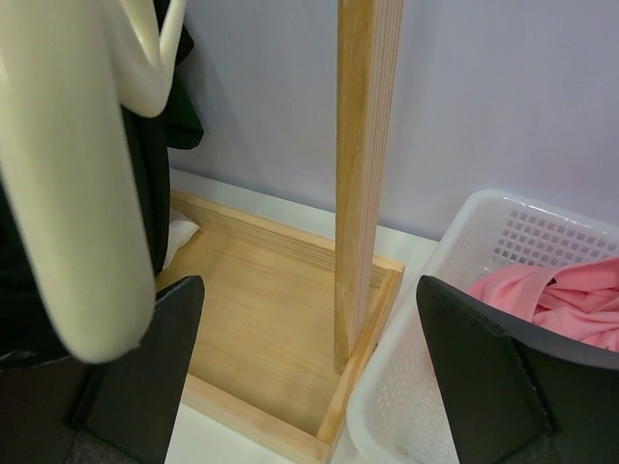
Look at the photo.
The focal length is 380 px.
1. Depth estimate for the white basket near <398, 425>, please. (Unit: centimetres)
About 37.1 cm
2. does the pink cloth near <576, 306> fall within 10 cm of gripper tips
Answer yes or no.
No
3. Side offset from my fingertips to the white basket near <398, 425>, in centimetres?
Right 8.6 cm
